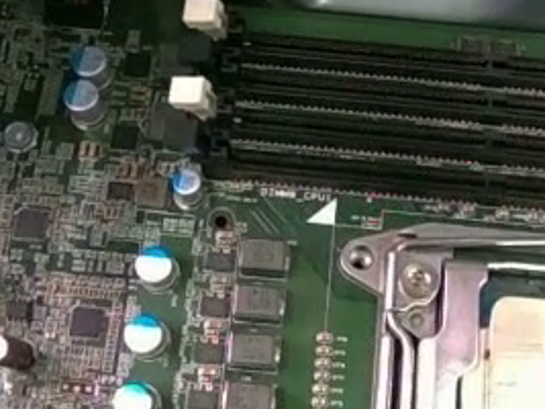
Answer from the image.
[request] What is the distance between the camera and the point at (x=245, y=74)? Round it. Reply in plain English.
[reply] From the viewpoint of this photo, the point at (x=245, y=74) is 19 cm away.
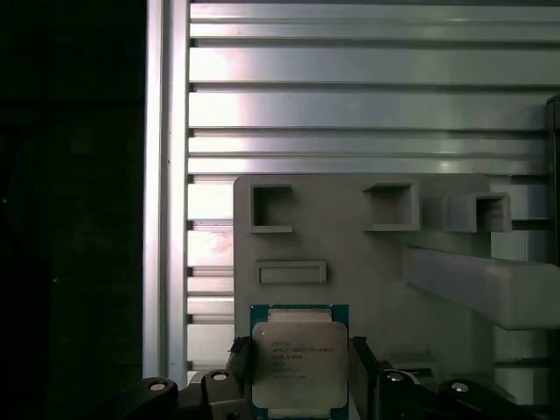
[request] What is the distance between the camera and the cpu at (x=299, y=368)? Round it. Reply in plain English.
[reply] From the viewpoint of this photo, the cpu at (x=299, y=368) is 15 cm away.
